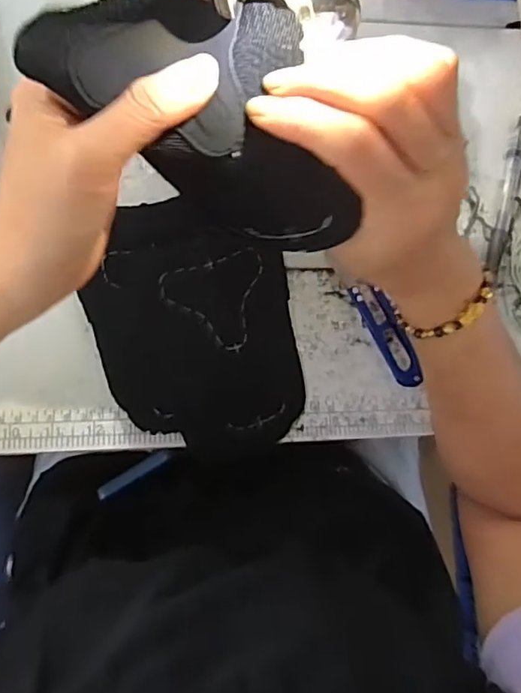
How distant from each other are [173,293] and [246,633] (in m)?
0.194

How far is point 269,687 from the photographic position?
0.236 m

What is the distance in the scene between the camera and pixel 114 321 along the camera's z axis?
365mm

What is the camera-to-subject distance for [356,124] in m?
0.187

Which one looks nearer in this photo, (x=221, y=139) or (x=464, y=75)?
(x=221, y=139)

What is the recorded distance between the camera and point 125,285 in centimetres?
36.2

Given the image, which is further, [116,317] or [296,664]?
[116,317]

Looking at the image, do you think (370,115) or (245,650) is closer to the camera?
(370,115)

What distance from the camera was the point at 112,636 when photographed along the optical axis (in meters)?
0.251

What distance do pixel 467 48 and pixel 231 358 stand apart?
282mm

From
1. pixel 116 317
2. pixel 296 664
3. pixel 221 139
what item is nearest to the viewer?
pixel 221 139

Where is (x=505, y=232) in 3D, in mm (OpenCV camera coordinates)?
(175, -83, 410)

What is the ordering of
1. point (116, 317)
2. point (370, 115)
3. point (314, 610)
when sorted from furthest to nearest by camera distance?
1. point (116, 317)
2. point (314, 610)
3. point (370, 115)

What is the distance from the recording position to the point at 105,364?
0.366m

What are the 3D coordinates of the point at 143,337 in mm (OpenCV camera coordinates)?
(-76, -7, 365)

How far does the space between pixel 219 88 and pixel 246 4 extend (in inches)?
1.33

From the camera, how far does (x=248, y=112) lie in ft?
0.678

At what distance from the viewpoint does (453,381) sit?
0.320 m

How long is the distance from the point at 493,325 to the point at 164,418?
20.1 cm

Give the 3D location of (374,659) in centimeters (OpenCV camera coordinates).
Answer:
(4.7, 12.9, 26.1)

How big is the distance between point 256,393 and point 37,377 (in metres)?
0.140

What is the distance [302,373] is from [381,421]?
0.205 feet

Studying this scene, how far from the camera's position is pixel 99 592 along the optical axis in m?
0.280
